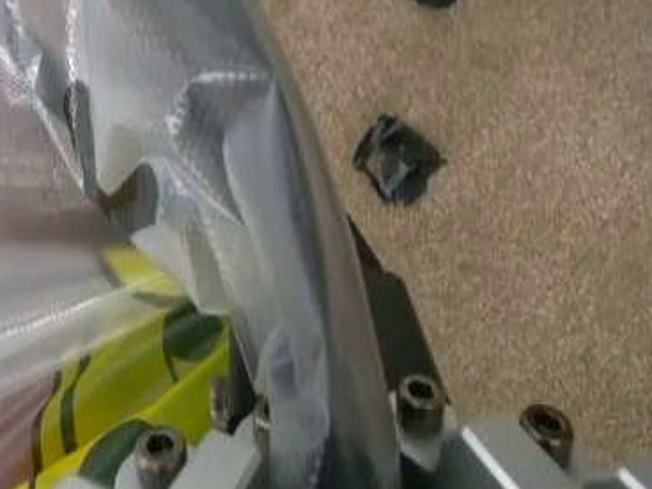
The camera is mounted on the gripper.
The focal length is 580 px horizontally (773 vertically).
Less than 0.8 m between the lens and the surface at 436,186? yes
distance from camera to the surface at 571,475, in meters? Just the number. 0.087
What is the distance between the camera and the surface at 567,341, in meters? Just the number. 0.392
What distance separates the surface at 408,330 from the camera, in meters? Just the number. 0.113
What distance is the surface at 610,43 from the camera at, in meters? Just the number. 0.389
